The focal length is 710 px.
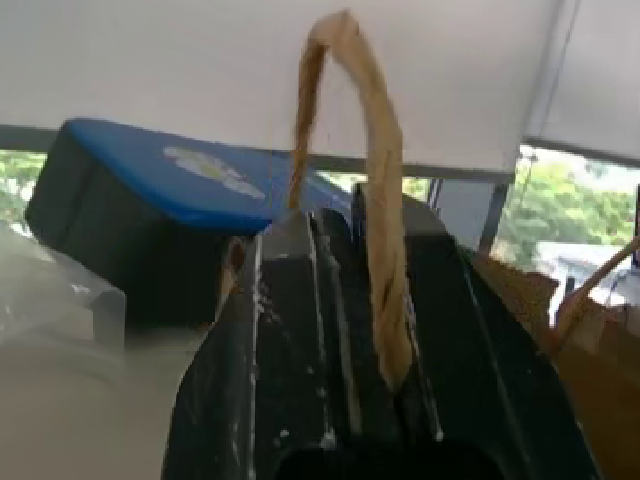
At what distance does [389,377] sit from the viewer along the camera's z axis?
6.4 cm

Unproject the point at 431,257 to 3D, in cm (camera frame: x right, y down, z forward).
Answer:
(1.1, 0.2, 7.2)

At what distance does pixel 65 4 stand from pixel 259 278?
31.15 inches

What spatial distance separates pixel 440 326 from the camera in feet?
0.214

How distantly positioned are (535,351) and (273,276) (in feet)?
0.082

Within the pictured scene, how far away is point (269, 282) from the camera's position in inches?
2.74

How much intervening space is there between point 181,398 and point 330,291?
0.017m

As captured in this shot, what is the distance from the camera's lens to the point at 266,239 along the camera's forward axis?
0.254ft

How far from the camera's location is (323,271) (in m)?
0.072

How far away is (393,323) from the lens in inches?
2.58

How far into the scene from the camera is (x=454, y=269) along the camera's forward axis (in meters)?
0.071

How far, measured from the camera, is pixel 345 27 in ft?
0.266

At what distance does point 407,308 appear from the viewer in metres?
0.066

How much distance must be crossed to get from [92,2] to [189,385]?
2.658ft

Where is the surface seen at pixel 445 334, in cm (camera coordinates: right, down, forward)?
(1.1, 0.8, 6.5)

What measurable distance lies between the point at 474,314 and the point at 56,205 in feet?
1.942

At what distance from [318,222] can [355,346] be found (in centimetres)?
2.0

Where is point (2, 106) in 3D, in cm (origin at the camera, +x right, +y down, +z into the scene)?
(-35.1, -14.8, 75.4)
